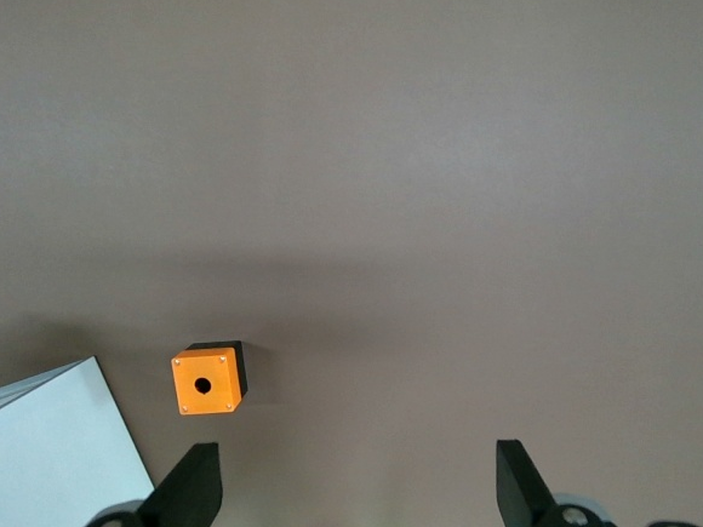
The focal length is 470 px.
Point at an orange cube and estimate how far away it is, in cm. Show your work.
Location: (211, 378)
Edge pixels: (174, 384), (245, 375)
Span in pixels = sqrt((245 - 174)**2 + (384 - 375)**2) = 72 px
True span ~ 8.9 cm
Distance = focal length * true span / span in pixels = 470 * 8.9 / 72 = 58.1 cm
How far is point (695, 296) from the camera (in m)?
0.63
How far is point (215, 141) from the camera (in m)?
0.60
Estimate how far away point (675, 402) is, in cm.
66.3
